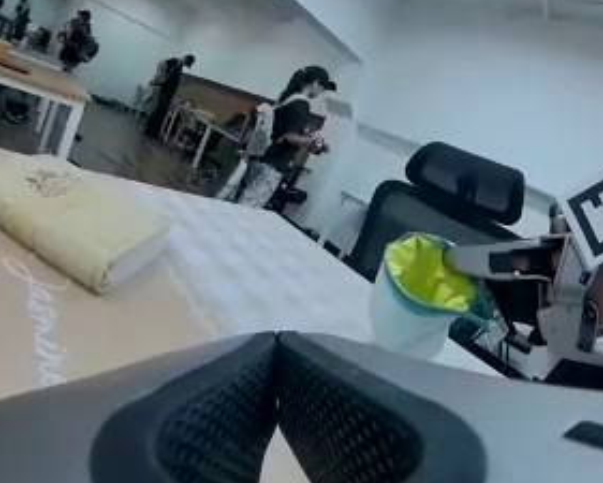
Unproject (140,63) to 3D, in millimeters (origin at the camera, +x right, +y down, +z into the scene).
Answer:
(-2588, -2806, 4293)

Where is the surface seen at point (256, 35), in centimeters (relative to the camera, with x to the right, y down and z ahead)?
(-68.7, -328.7, 447.4)

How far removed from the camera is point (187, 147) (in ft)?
15.40

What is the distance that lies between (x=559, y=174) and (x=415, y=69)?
5.841ft

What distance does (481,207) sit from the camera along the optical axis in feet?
2.91

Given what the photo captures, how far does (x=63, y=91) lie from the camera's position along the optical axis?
1.25m

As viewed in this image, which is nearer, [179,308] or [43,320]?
[43,320]

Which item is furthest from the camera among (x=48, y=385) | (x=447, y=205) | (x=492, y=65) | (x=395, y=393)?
(x=492, y=65)

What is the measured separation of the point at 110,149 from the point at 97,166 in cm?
73.1

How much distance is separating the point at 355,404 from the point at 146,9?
5778 mm

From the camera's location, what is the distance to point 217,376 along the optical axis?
8.6 centimetres

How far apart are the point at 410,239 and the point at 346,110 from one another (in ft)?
11.57

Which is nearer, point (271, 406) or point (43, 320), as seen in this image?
point (271, 406)

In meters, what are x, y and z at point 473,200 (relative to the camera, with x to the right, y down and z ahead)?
(0.505, -0.105, 0.901)

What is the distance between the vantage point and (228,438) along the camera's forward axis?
0.287ft

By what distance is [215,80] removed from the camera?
14.914 feet

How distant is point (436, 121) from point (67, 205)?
10.832ft

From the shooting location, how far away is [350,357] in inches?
3.93

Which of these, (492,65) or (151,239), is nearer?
(151,239)

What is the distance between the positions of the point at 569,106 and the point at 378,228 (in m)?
2.63

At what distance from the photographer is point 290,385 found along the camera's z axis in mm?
106

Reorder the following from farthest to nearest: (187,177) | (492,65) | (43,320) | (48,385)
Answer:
(187,177) > (492,65) > (43,320) > (48,385)

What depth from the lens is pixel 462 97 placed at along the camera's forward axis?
2813mm
